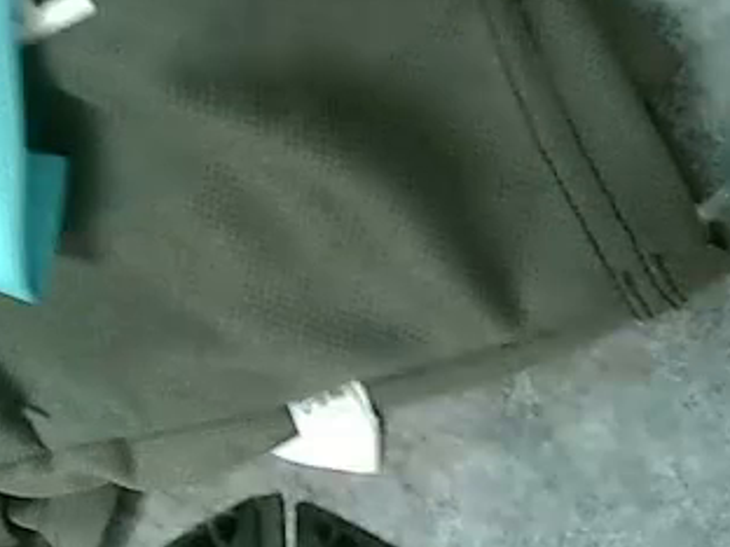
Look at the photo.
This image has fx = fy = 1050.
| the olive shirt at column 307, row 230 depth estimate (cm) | 18.3 |
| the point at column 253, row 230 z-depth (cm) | 18.4 |
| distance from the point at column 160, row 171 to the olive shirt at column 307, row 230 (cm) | 2.7 |
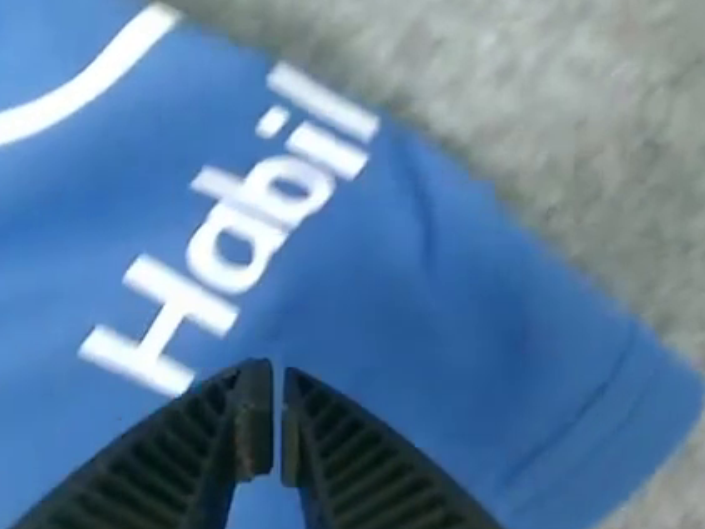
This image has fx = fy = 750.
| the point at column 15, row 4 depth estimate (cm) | 10.8 |
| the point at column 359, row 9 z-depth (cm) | 12.1 |
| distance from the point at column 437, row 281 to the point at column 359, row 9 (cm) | 4.7 |
